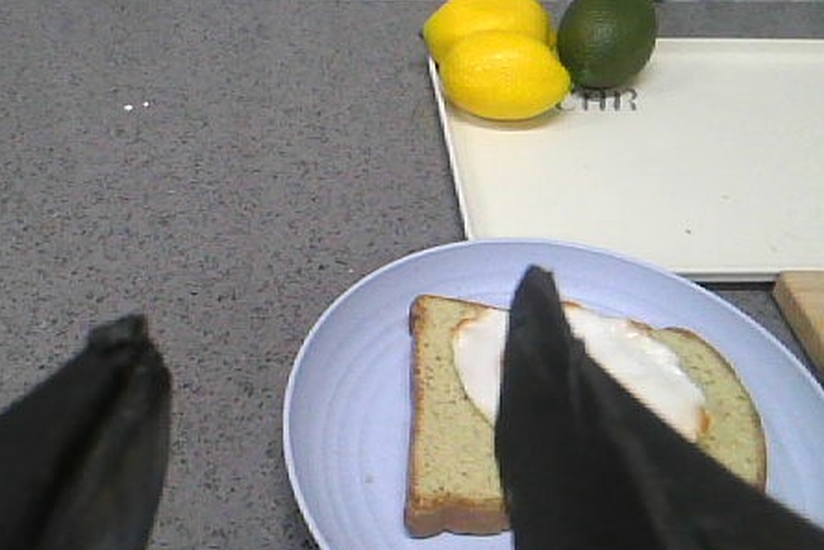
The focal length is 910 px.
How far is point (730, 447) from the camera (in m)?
0.362
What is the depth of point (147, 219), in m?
0.510
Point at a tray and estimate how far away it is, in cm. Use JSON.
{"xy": [750, 160], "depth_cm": 57.4}
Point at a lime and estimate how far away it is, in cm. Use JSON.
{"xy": [606, 34], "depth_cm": 60.6}
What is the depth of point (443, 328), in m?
0.410
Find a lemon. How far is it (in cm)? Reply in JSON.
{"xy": [504, 76], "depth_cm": 57.2}
